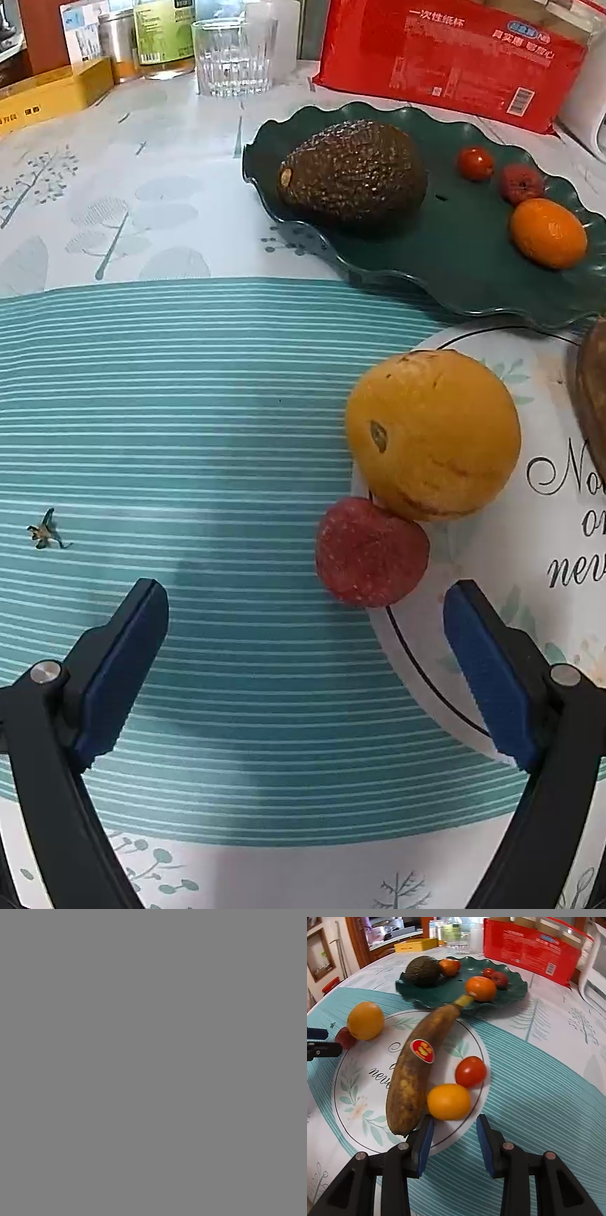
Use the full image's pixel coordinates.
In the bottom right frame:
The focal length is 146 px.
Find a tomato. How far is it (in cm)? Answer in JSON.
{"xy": [470, 1072], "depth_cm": 12.4}
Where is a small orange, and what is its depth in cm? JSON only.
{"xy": [448, 1102], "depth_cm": 10.8}
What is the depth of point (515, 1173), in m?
0.055
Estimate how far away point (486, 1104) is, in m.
0.135
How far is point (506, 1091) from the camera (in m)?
0.140
